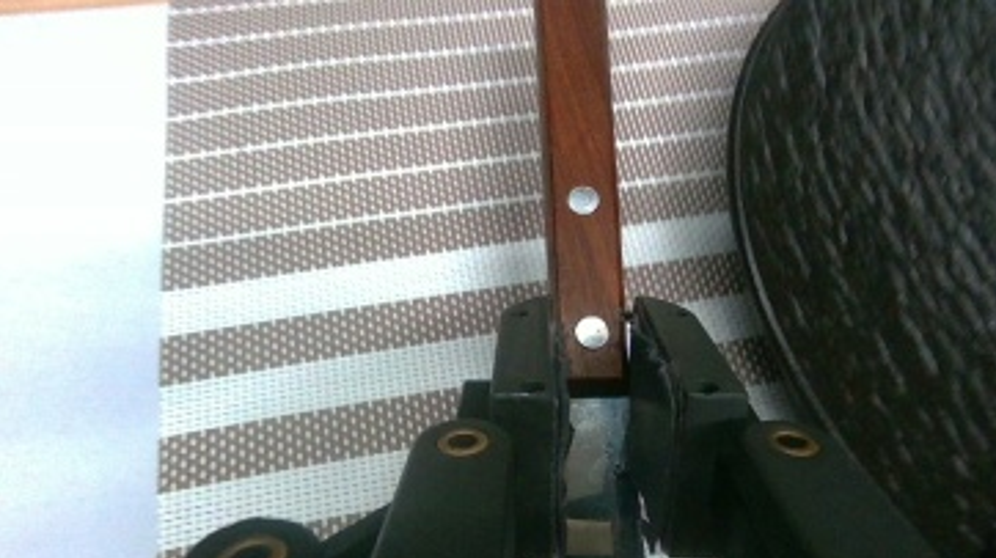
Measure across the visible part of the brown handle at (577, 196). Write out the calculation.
True size ≈ 1.2 cm
Edges: (545, 198), (616, 195)
Size in pixels = √((616 − 545)² + (198 − 195)²) = 71 px
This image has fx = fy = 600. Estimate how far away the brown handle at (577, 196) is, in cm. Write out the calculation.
Distance = focal length × true size / size in pixels = 600 × 1.2 / 71 = 10.1 cm
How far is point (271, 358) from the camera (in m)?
0.130
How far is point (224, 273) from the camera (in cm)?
13.7
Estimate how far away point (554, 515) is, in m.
0.080
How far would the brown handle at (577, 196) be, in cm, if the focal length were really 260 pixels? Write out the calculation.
Distance = focal length × true size / size in pixels = 260 × 1.2 / 71 = 4.4 cm
